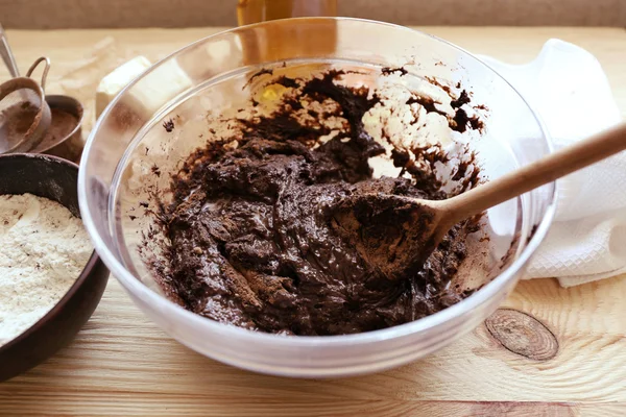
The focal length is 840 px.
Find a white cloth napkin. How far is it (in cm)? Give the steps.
Position in the image: (587, 188)
Endpoints: (558, 40), (594, 279)
Apparent size = √((594 − 558)² + (279 − 40)²) = 242 px
Physical size ≈ 13.8 cm
Depth = focal length × physical size ÷ apparent size = 840 × 13.8 ÷ 242 = 47.9 cm
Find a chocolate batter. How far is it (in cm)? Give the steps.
Position in the image: (293, 228)
Endpoints: (159, 216), (462, 244)
Apparent size = √((462 − 159)² + (244 − 216)²) = 304 px
Physical size ≈ 16.6 cm
Depth = focal length × physical size ÷ apparent size = 840 × 16.6 ÷ 304 = 45.9 cm
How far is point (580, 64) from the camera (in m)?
0.533
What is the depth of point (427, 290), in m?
0.443
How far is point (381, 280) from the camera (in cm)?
43.7
